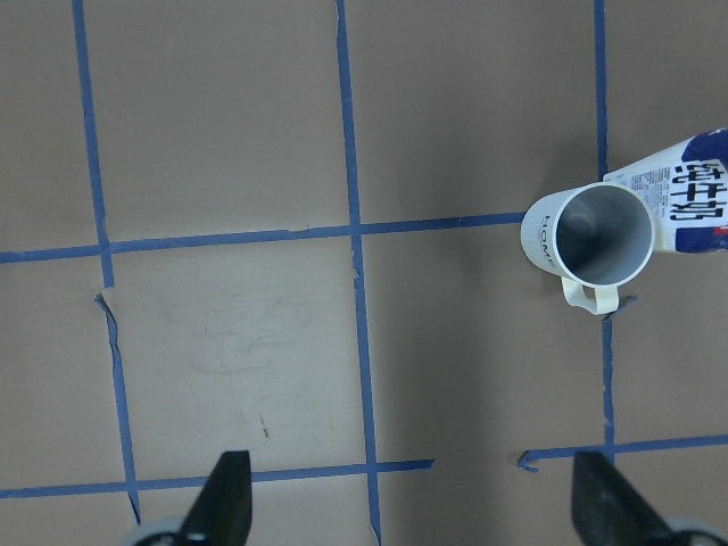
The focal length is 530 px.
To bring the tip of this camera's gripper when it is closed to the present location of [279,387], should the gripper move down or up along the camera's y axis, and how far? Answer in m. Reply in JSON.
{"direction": "down", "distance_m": 0.053}

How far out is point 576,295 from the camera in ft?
1.494

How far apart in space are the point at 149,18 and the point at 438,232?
0.333 metres

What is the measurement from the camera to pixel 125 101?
1.613 ft

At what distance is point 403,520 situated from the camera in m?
0.535

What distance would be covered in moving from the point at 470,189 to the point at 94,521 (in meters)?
0.499

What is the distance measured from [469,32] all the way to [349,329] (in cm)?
30.1

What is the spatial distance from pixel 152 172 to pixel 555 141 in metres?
0.382

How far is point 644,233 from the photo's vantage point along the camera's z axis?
0.424m

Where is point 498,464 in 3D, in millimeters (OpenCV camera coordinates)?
(132, 191, 530)

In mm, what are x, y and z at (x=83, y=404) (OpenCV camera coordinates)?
(-279, 127, 519)

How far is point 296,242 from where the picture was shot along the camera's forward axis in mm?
506

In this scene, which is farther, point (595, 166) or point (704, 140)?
point (595, 166)

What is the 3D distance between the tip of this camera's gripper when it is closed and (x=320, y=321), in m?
0.359

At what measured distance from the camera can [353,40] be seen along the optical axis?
48.9 cm

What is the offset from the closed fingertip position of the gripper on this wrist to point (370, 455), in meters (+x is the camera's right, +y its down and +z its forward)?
(-0.009, 0.123, 0.368)

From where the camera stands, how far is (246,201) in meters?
0.502

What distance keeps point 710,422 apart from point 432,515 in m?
0.295

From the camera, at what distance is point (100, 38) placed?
48.6 centimetres

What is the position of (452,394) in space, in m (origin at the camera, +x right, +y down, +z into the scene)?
(0.084, 0.118, 0.523)

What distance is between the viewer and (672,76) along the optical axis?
1.627 ft

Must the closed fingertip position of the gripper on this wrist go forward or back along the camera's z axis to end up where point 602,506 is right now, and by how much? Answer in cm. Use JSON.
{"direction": "back", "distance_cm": 3.4}

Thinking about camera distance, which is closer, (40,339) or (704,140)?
(704,140)

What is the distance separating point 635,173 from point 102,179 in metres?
0.482

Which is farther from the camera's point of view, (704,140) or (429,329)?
(429,329)
